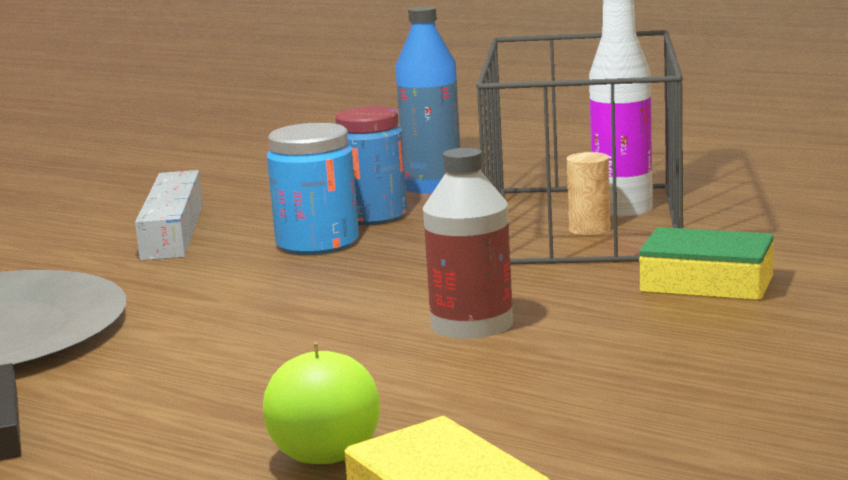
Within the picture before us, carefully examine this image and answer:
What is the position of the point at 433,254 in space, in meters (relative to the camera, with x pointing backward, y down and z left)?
(-1.115, 0.011, -0.007)

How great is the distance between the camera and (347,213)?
1.352 metres

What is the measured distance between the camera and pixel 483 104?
1291 mm

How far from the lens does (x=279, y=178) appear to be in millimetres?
1335

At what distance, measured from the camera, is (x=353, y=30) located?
103.77 inches

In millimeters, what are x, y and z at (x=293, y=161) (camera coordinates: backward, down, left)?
(-1322, -73, 122)

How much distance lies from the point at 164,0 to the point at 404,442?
251.9 cm

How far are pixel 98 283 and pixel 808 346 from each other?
616 millimetres

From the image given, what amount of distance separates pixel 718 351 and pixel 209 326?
1.372ft

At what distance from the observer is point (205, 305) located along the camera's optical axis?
48.61 inches

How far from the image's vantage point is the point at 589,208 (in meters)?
1.350

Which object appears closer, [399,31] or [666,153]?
[666,153]

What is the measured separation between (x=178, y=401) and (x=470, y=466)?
11.75 inches

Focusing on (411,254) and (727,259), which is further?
(411,254)

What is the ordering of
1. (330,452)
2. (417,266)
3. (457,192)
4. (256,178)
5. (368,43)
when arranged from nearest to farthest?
(330,452) < (457,192) < (417,266) < (256,178) < (368,43)

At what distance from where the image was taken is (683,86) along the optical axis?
1.979 meters

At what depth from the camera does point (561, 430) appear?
0.952 metres
